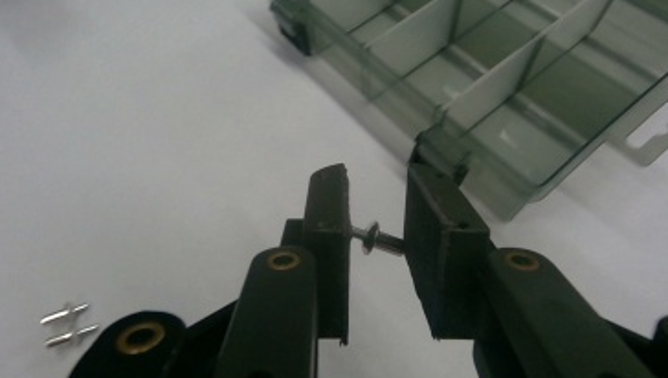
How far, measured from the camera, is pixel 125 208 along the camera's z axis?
205mm

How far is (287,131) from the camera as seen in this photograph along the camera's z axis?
21.5 centimetres

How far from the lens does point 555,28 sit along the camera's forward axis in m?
0.180

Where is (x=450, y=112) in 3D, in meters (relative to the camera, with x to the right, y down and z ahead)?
(0.049, -0.032, 0.168)

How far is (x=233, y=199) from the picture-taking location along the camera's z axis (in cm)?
20.1

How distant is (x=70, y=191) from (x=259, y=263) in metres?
0.190

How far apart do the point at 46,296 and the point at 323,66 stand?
0.602 ft

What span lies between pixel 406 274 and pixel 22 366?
173mm

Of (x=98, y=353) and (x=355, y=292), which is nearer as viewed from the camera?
(x=98, y=353)

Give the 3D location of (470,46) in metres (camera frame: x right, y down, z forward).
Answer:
(0.076, -0.079, 0.217)

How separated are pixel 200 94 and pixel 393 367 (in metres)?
0.178

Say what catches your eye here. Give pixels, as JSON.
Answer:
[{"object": "clear compartment box", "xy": [501, 72]}, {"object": "small metal rivet", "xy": [373, 239]}]

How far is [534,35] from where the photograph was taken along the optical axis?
17.9 centimetres

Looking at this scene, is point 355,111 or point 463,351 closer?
point 463,351

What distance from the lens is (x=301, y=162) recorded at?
0.206 meters

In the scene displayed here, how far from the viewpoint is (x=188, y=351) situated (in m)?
0.060

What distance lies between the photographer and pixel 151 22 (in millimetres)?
263

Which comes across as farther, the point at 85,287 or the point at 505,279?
the point at 85,287
